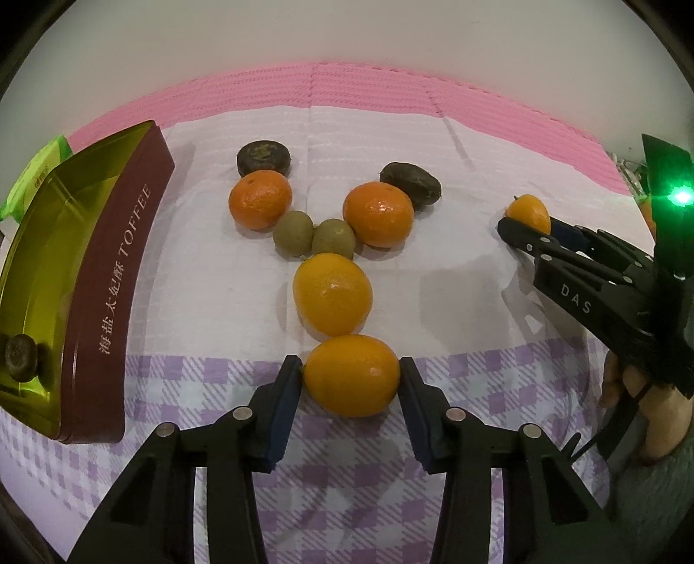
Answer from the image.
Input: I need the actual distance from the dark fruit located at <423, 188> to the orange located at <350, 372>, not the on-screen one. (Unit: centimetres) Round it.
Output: Approx. 12 centimetres
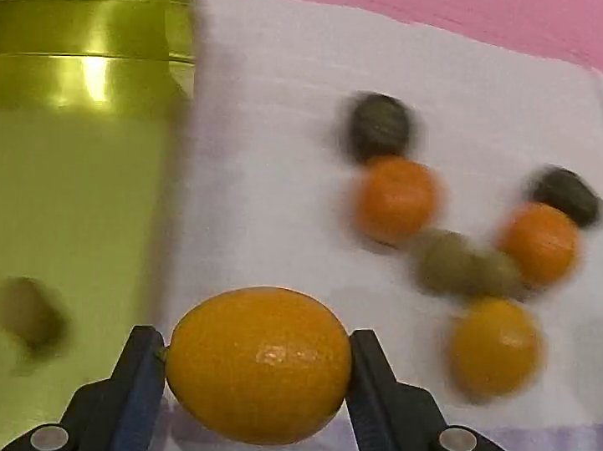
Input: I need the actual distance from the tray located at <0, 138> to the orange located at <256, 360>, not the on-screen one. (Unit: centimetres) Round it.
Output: Approx. 20 centimetres
